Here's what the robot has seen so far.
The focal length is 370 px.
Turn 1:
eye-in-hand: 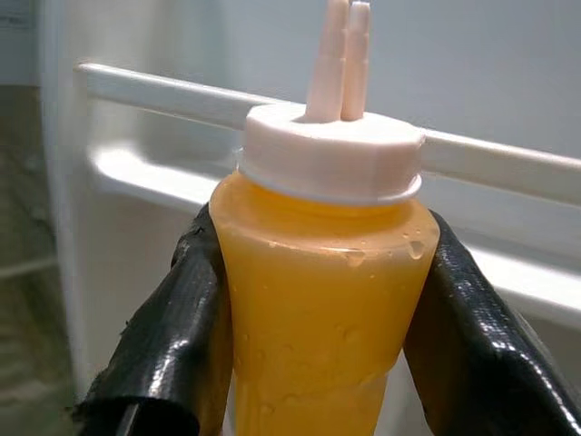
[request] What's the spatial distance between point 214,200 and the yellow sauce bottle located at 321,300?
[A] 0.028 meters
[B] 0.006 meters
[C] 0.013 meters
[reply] A
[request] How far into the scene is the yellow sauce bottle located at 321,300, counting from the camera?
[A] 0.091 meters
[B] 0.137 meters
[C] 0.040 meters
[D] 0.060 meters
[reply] D
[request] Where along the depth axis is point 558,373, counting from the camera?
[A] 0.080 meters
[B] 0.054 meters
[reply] B
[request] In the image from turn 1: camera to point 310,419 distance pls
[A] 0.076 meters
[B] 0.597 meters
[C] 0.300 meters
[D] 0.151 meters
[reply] A
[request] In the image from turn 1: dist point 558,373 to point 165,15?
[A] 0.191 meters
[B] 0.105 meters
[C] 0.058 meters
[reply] A
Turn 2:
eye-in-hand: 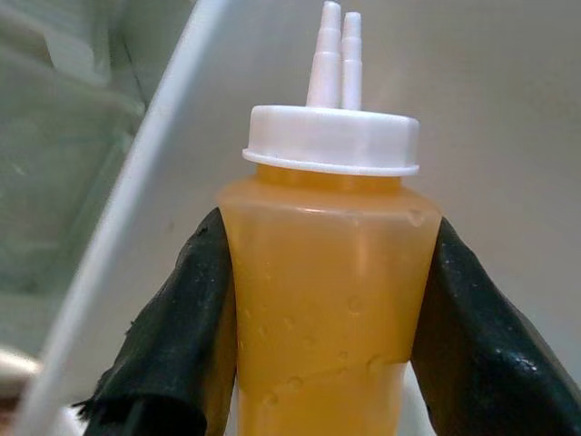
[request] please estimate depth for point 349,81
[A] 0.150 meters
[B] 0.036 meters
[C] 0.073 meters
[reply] C
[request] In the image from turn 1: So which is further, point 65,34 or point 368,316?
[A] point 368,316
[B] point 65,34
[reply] B
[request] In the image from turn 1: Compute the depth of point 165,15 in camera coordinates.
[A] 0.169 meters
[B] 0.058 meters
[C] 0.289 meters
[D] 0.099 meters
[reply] A
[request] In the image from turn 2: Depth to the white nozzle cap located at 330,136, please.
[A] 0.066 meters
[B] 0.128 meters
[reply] A
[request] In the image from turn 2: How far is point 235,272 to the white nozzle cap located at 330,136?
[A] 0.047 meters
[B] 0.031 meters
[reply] B
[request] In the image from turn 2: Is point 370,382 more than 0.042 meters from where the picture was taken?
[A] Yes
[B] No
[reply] A
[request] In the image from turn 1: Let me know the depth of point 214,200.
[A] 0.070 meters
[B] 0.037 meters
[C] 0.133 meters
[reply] A
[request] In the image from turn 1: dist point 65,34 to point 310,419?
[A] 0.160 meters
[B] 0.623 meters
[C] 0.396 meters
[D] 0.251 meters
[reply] A
